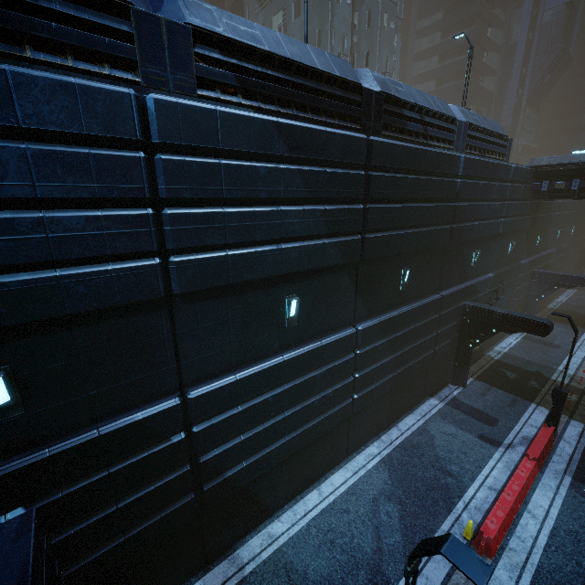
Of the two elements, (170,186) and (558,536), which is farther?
(558,536)

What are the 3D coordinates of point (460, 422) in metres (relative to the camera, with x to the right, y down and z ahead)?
(7.99, 6.21, 13.94)

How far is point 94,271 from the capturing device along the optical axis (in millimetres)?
5020

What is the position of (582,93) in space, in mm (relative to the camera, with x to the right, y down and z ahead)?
(52524, -35981, 52938)

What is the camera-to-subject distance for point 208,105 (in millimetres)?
5609

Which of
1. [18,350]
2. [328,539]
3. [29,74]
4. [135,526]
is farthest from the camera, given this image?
[328,539]

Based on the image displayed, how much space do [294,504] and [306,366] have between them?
5.34 meters

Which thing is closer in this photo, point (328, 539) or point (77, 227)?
point (77, 227)

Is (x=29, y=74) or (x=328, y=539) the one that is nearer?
(x=29, y=74)

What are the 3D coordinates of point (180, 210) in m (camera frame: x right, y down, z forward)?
(-2.18, -1.59, 5.69)

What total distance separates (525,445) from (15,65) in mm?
19124

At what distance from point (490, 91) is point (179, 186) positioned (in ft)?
183

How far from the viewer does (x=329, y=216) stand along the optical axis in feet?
26.6

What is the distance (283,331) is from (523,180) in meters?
17.8

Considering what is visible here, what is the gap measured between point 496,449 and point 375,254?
10.2 m

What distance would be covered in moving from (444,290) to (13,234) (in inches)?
603

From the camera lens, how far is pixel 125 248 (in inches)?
206

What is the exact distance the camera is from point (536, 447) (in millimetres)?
11336

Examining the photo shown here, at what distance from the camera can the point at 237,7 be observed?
101 ft

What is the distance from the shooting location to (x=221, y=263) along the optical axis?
644 centimetres

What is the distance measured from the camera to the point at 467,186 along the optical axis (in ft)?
42.0

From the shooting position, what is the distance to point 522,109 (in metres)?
43.7

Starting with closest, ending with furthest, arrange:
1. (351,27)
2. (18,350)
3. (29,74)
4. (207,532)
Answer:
(29,74) → (18,350) → (207,532) → (351,27)
